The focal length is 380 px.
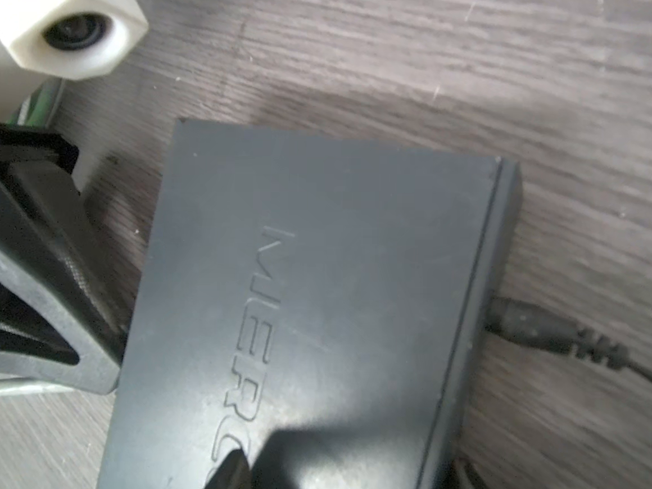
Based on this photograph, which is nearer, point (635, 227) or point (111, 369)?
point (635, 227)

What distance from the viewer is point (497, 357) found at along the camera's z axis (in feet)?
0.299

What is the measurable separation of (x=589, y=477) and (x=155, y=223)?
0.137 meters

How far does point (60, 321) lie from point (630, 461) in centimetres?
16.5

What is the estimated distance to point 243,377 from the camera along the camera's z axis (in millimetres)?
103

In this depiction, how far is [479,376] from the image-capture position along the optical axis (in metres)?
0.093

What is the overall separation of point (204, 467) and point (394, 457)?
0.058 m

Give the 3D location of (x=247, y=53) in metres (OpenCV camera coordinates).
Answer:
(-0.029, -0.067, 0.148)

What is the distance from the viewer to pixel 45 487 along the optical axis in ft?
0.616

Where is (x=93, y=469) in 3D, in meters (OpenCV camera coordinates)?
(-0.101, 0.093, 0.170)

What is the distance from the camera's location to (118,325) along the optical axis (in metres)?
0.142

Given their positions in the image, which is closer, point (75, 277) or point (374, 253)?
point (374, 253)

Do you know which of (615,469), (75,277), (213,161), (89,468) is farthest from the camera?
(89,468)

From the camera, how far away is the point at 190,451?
11.0 cm

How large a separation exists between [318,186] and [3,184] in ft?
0.409

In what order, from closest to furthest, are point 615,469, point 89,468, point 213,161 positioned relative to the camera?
point 615,469
point 213,161
point 89,468

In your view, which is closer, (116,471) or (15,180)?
(116,471)

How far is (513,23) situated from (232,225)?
0.304 ft

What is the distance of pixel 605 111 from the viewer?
0.086 meters

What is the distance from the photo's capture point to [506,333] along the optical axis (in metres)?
0.084

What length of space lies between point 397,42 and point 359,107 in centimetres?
2.1

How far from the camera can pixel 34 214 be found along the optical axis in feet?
0.480

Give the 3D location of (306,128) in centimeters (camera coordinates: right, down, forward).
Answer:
(-0.6, -3.6, 13.0)
